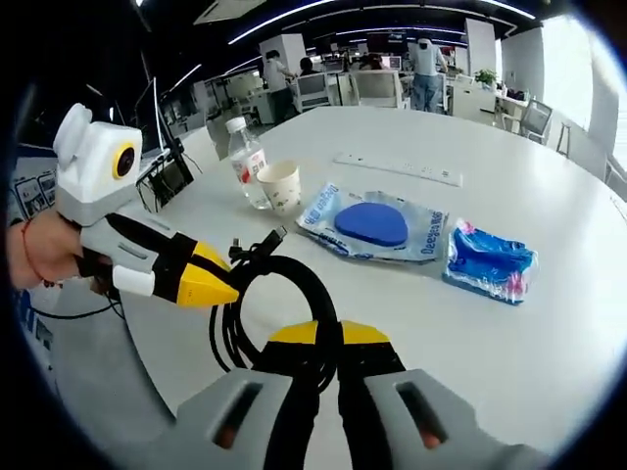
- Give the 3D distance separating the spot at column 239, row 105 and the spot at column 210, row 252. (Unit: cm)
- About 542.4 cm
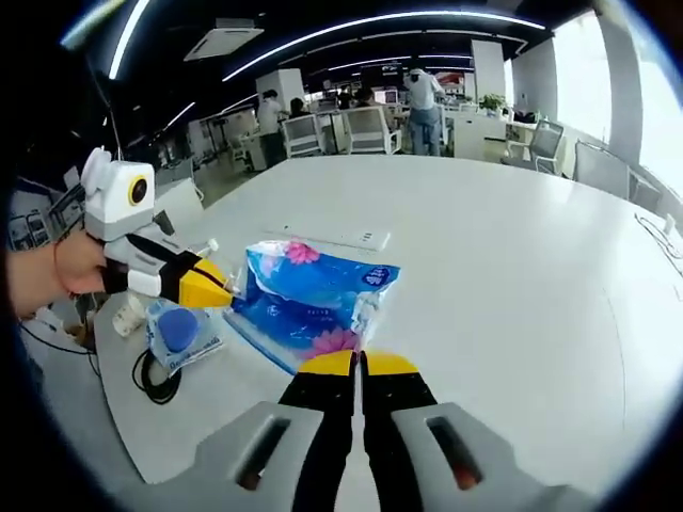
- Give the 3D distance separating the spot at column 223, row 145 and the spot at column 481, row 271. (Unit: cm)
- About 598.7 cm
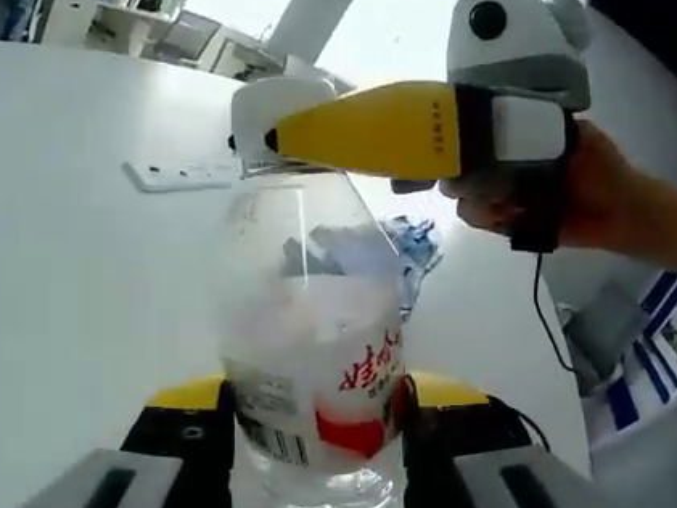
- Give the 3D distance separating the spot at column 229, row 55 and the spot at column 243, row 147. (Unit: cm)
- About 316.0 cm
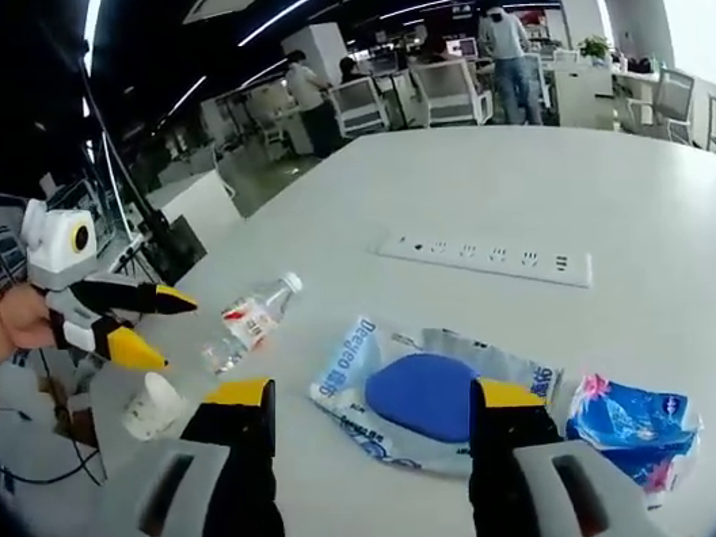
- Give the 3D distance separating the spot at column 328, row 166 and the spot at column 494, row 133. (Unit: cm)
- About 49.3 cm
